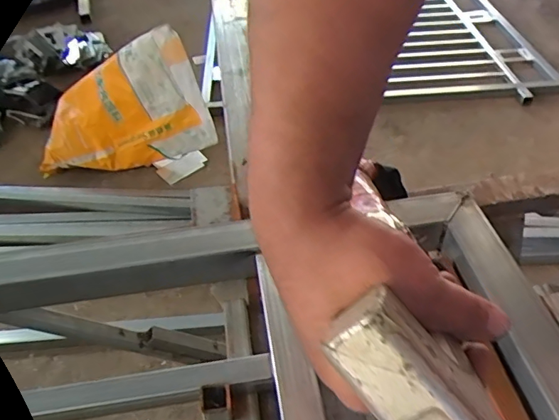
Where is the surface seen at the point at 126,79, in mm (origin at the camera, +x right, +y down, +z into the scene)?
(-480, -408, 1567)

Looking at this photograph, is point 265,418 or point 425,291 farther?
point 265,418

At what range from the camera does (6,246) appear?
148.4 cm

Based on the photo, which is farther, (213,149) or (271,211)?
(213,149)

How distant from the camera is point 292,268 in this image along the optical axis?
25.0 cm

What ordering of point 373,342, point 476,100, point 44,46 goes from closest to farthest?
point 373,342 → point 476,100 → point 44,46

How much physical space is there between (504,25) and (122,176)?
6.369ft

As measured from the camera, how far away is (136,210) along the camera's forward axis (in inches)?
61.93

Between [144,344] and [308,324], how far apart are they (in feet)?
1.902

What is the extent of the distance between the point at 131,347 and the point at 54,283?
0.348 m

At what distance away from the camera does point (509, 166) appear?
1.636 meters

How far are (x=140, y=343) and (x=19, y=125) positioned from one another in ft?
5.118

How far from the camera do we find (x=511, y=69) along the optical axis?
2114 millimetres

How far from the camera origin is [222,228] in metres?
0.466

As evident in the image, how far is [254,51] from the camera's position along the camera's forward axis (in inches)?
10.88

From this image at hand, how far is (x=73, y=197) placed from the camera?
62.49 inches

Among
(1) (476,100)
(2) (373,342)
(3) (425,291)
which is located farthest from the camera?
(1) (476,100)

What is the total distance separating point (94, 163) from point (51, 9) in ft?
2.901

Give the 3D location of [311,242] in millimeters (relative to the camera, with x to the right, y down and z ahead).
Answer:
(15, 16, 243)

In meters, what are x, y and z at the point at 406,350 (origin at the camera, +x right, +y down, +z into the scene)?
(0.051, 0.056, 0.200)

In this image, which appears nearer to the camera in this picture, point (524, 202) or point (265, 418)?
point (265, 418)

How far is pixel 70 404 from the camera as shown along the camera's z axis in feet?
1.166

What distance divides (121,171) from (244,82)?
1150mm
